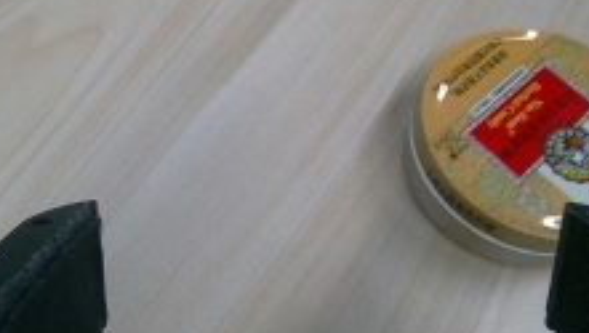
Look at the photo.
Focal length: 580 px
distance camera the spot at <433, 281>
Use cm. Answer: about 16.5cm
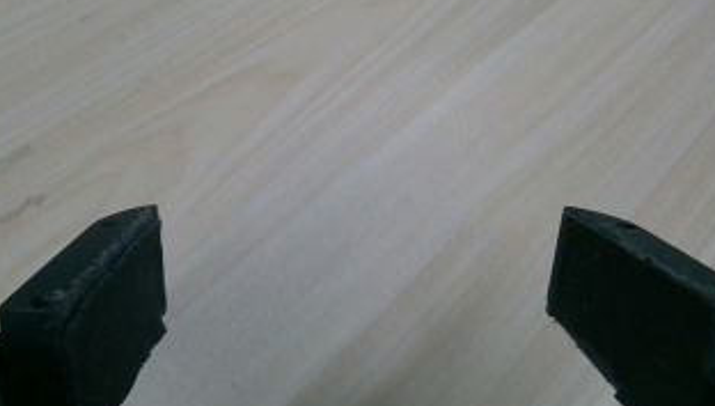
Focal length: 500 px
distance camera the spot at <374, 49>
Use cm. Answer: about 21.9cm
